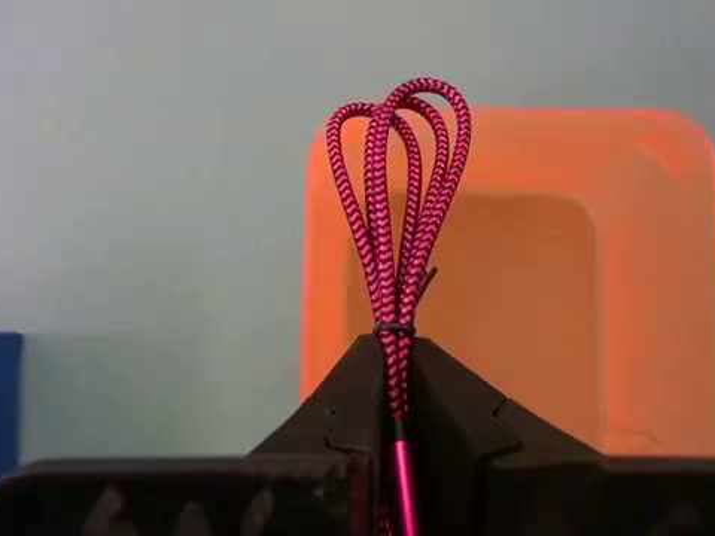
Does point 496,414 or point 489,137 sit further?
point 489,137

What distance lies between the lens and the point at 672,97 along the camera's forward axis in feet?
0.787

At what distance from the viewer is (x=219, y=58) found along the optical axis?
249 millimetres

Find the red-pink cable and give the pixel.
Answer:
[401,164]

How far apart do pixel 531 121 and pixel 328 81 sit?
103mm

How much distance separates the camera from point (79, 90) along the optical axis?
24.8 cm

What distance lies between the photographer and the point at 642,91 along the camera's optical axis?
0.241 metres

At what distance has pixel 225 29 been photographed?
0.825 feet

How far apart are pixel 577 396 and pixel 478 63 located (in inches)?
6.63

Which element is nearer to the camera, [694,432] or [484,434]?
[484,434]

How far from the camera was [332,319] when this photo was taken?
225 millimetres

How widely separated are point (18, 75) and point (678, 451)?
371 millimetres

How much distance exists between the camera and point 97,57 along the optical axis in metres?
0.250

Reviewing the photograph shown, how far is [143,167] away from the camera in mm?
240

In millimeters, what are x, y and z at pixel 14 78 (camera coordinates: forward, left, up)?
(250, 181, 100)

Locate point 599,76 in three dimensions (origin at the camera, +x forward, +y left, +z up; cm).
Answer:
(24.3, -12.2, 9.6)

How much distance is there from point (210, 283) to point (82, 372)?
0.239 ft
